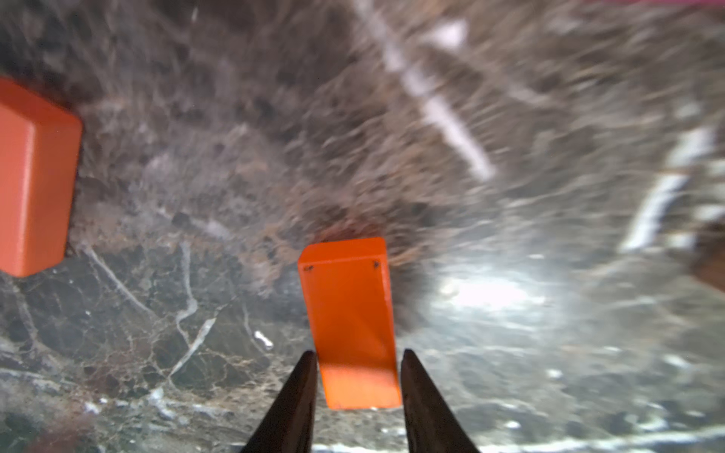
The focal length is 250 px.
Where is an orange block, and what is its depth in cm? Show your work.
Location: (343, 269)
Edges: (311, 329), (392, 321)
Span in the image = sqrt((392 - 311)^2 + (329 - 321)^2) = 81 px
Real span: about 2.9 cm
Distance = focal length * real span / span in the image = 250 * 2.9 / 81 = 9.0 cm
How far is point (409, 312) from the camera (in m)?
0.102
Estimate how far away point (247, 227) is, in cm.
9.7
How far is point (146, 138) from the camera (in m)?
0.090
